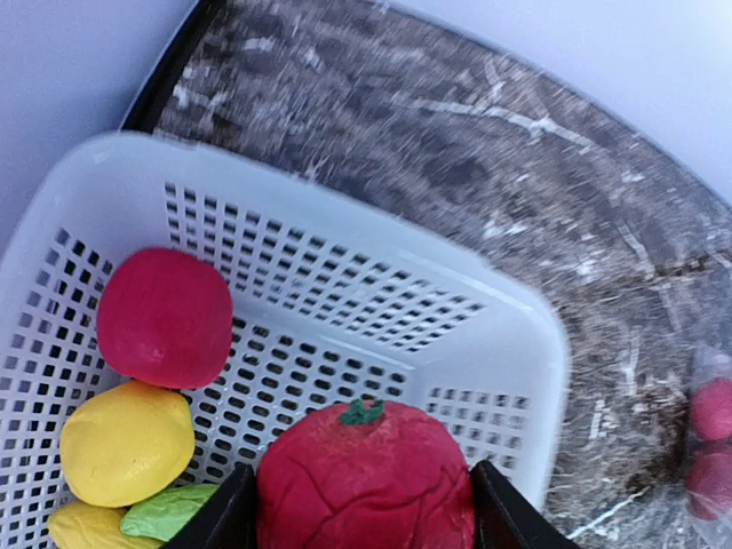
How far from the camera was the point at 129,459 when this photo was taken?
0.487ft

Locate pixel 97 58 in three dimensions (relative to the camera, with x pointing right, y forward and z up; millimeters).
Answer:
(-191, 215, 160)

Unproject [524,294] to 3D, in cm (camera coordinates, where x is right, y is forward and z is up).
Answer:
(8.2, 18.0, -0.9)

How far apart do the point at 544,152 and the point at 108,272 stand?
1.281ft

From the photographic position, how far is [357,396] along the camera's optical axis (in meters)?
0.244

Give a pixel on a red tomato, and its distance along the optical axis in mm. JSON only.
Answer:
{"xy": [366, 458], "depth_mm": 78}

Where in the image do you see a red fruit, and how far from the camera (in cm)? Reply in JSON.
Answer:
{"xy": [164, 317], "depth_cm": 16.0}

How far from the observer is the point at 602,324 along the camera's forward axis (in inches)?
12.77

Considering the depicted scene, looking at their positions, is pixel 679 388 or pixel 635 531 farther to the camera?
pixel 679 388

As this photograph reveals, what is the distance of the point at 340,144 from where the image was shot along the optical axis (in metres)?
0.294

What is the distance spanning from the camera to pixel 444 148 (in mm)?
320

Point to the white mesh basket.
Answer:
[343, 223]

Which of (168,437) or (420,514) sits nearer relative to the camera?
(420,514)

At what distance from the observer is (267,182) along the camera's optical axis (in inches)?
6.26

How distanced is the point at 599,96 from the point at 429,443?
54.3cm

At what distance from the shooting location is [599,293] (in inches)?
13.09

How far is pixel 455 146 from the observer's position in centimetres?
32.4

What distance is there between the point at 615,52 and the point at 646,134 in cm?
16.5

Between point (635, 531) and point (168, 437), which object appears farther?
point (635, 531)

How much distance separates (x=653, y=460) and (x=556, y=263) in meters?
0.257
